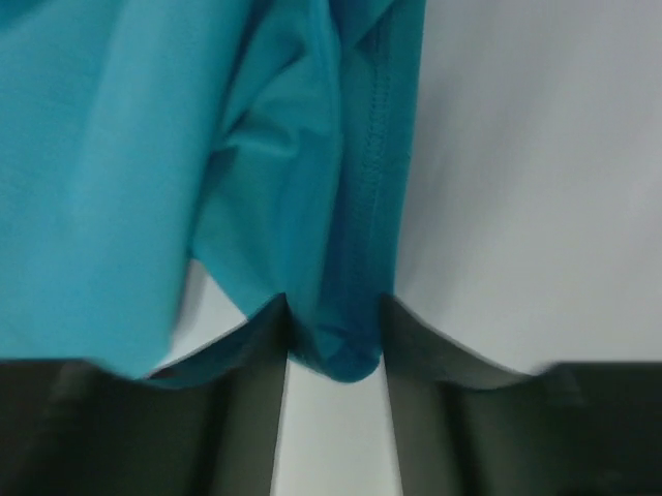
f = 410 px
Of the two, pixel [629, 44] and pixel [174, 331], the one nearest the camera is pixel [629, 44].
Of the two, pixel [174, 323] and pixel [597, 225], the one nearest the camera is pixel [597, 225].
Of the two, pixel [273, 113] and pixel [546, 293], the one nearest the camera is pixel [273, 113].
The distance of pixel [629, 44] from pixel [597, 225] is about seven centimetres.
